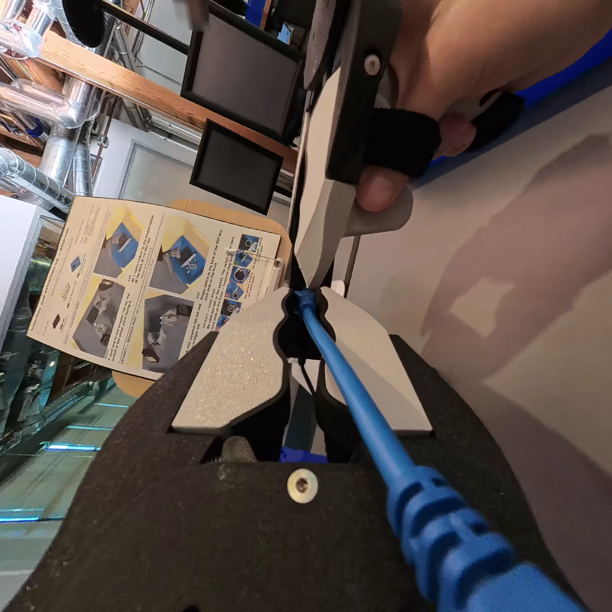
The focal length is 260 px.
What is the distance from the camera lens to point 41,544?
233.5cm

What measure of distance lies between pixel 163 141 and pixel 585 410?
189.15 inches

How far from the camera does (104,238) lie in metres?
0.458

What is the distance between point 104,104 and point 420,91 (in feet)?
15.597

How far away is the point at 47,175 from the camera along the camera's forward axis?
2.540 meters

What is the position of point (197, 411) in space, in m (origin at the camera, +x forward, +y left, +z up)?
(0.067, 0.028, -0.027)

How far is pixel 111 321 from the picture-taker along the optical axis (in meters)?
0.430

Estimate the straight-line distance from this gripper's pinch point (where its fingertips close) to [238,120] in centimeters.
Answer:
87.7

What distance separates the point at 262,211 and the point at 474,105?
1024mm

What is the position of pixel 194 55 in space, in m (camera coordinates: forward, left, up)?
(0.720, 0.312, 0.703)

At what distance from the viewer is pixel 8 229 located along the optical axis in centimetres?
205.4

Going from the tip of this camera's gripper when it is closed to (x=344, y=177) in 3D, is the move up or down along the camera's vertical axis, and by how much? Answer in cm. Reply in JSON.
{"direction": "up", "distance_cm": 4.6}

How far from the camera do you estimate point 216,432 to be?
0.062m

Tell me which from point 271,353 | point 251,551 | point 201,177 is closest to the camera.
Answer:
point 251,551

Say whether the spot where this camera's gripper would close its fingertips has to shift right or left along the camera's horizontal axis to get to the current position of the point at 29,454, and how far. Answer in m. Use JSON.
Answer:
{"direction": "left", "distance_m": 4.013}

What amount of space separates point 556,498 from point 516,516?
177 mm

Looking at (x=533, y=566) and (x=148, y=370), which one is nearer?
(x=533, y=566)

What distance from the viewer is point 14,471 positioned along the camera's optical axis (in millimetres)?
3479

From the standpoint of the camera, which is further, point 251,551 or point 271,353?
point 271,353

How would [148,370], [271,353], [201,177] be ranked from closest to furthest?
[271,353] → [148,370] → [201,177]

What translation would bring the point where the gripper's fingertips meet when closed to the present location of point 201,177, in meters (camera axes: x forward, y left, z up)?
(0.842, 0.400, 0.485)

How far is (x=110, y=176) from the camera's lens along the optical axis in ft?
11.089

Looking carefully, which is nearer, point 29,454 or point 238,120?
point 238,120

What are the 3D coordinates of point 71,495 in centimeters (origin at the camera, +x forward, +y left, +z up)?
(339.1, 310.0, -250.2)

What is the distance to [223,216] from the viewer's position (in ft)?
1.450

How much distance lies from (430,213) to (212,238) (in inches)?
13.21

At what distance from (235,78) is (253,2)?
1.561 metres
